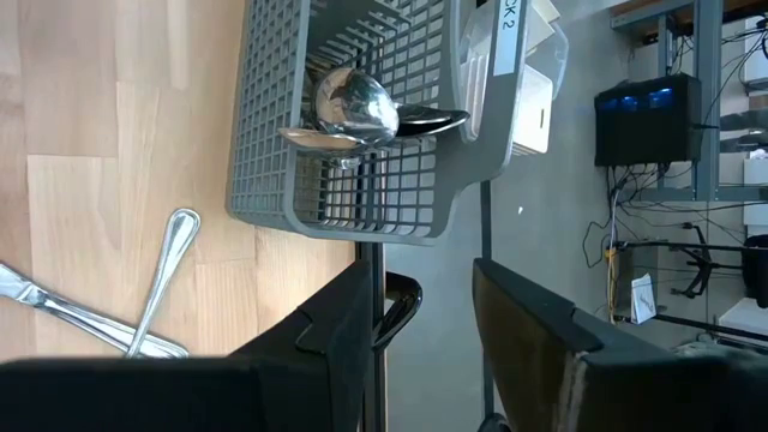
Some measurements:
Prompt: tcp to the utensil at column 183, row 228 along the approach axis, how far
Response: 17.4 centimeters

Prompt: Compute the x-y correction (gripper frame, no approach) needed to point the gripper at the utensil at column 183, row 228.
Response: left by 16.2 centimeters, down by 5.6 centimeters

